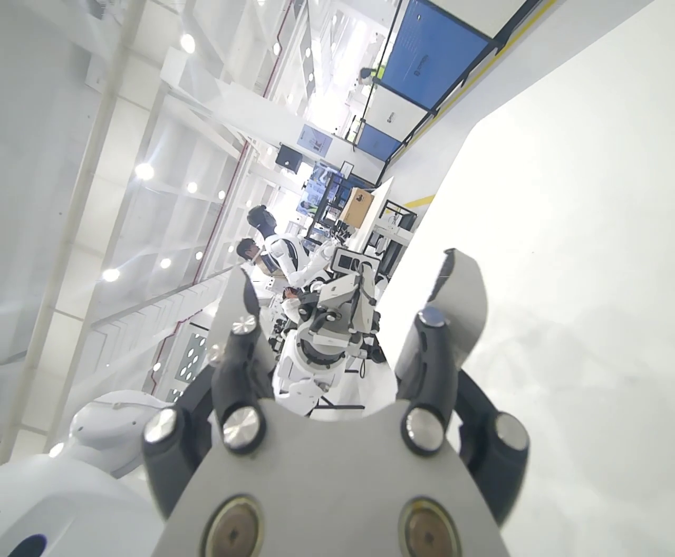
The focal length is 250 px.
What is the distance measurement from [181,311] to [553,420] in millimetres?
5943

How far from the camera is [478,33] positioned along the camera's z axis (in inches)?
86.27

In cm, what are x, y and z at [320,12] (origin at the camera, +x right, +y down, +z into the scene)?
(-43.2, -482.3, 451.9)

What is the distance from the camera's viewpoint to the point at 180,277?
4.909 m

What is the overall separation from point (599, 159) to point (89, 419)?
0.803 meters

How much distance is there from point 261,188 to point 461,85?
4214mm

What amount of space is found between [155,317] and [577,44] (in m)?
6.027

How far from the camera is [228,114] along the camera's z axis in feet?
10.956

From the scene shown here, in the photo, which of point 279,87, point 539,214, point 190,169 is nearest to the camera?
point 539,214

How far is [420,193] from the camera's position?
104.13 inches

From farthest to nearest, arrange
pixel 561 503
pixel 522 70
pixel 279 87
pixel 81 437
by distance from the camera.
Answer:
pixel 279 87
pixel 522 70
pixel 81 437
pixel 561 503

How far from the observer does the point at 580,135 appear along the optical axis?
11.13 inches

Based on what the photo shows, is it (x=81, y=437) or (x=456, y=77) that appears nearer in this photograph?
(x=81, y=437)

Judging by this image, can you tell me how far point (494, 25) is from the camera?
6.773 ft

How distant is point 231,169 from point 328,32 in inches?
130.37

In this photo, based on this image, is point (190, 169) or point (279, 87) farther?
point (279, 87)

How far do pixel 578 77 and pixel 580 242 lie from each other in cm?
26.9

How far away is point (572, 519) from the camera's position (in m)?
0.158

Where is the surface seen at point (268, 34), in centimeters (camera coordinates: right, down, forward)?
(-129.2, -403.1, 411.3)

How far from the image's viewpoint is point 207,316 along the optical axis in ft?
17.975

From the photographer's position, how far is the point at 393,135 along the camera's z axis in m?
4.354

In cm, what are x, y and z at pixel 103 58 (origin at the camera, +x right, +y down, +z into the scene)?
(-247.7, -213.6, 239.4)

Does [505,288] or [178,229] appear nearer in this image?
[505,288]
